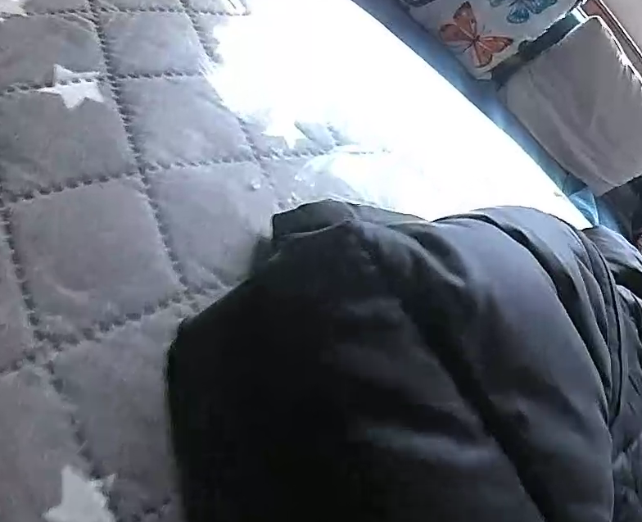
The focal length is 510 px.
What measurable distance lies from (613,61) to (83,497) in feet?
5.968

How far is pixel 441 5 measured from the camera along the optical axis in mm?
1341

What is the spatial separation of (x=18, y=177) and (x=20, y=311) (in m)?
0.059

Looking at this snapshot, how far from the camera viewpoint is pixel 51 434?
140mm

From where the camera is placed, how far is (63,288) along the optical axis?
16.8 centimetres

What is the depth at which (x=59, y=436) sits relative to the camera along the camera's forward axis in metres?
0.141

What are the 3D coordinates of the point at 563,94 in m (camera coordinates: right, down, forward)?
(0.770, -0.606, 1.512)

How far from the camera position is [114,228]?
19.0 centimetres

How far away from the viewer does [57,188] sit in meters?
0.185

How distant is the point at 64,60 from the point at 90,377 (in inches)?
6.31

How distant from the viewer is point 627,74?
1.433 m

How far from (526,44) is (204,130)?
156.8 cm

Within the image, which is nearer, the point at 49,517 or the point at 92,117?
the point at 49,517

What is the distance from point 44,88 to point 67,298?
108 mm

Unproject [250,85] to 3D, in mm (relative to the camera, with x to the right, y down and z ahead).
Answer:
(-42, -101, 275)

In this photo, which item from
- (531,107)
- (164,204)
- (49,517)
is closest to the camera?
(49,517)

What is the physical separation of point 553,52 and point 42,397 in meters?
1.743

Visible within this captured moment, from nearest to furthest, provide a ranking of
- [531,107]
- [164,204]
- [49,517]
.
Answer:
[49,517], [164,204], [531,107]

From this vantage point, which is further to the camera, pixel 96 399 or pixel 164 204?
pixel 164 204

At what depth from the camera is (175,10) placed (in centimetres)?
27.7

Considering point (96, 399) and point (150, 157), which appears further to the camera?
point (150, 157)

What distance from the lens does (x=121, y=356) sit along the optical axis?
0.167 metres

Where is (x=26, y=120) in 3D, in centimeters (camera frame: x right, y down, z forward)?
(-12.9, -7.0, 19.0)
